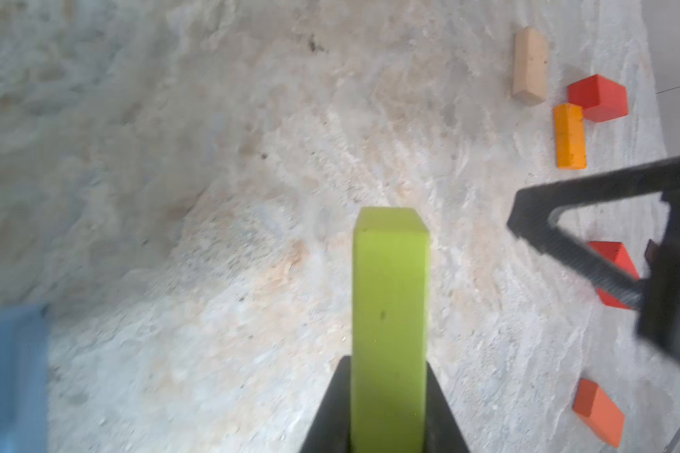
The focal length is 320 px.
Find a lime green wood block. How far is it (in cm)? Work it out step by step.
Location: (392, 234)
Edges: (352, 331), (426, 332)
Size in the image = √((426 - 352)² + (332 - 331)²) = 74 px
Physical size ≈ 1.4 cm
Depth = focal length × physical size / size in the image = 320 × 1.4 / 74 = 6.1 cm
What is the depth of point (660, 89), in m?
0.509
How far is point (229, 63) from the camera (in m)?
0.167
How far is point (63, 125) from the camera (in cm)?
13.2
